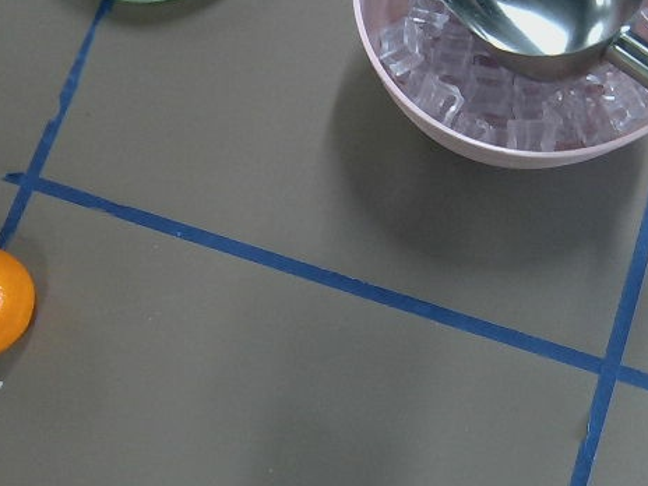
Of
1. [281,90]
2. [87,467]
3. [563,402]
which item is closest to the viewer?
[563,402]

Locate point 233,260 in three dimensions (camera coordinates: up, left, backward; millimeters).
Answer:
(-11, 58, -426)

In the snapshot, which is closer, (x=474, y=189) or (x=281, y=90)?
(x=474, y=189)

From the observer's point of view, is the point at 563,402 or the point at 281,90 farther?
the point at 281,90

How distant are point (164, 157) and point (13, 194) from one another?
0.106m

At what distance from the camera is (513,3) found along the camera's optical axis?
1.144 ft

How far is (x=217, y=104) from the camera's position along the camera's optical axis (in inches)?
17.74

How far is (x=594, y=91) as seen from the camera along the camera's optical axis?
367 mm

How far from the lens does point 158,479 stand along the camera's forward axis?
40.2 centimetres

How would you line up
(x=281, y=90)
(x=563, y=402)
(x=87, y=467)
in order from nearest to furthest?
(x=563, y=402)
(x=87, y=467)
(x=281, y=90)

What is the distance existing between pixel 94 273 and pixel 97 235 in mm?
25

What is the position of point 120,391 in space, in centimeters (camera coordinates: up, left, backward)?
(-9.5, 12.9, -41.7)

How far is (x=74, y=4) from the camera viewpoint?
0.480 meters

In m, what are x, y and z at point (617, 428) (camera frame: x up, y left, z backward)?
(-0.111, -0.176, -0.374)

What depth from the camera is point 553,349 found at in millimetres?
388

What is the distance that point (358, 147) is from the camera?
43.2 centimetres

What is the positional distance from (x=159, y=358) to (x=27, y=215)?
0.446 ft

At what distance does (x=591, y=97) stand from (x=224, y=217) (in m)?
0.239

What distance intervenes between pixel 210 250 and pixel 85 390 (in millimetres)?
118

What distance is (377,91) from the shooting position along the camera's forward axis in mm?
439

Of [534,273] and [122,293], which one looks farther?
[122,293]

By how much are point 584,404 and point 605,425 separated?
0.67 inches

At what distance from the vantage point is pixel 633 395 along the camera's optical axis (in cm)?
37.7
